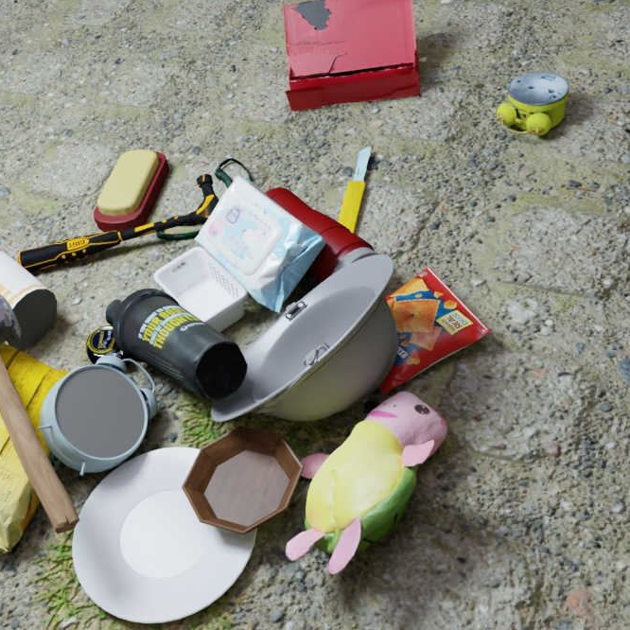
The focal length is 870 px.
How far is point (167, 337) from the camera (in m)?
1.01
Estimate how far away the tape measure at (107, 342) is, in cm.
114.9
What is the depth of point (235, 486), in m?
0.93
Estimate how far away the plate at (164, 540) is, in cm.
95.3
